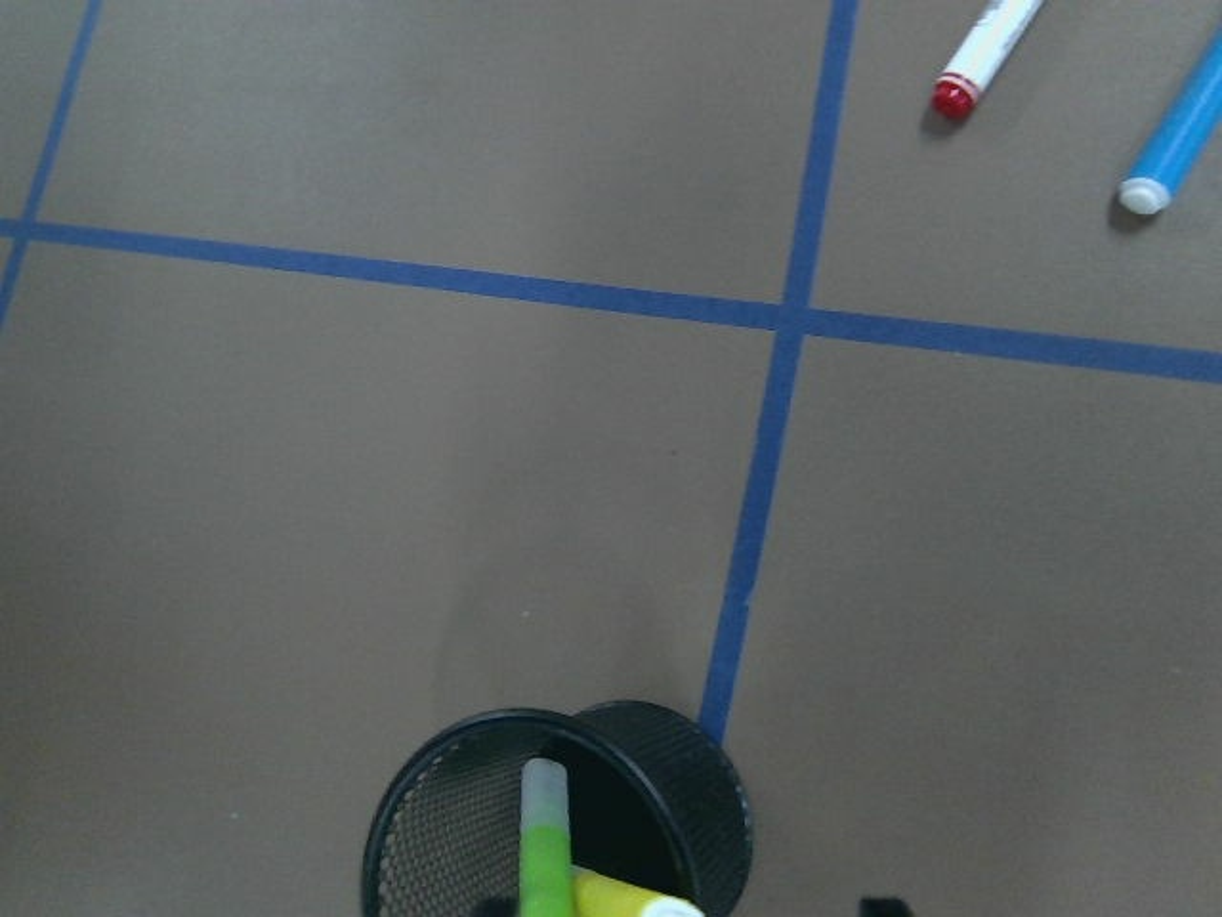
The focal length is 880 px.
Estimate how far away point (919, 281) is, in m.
0.31
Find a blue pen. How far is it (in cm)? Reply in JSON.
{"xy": [1159, 170], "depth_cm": 28.5}
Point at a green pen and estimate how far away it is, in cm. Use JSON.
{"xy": [545, 854], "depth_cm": 18.8}
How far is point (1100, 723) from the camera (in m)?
0.27
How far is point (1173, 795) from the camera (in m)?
0.26
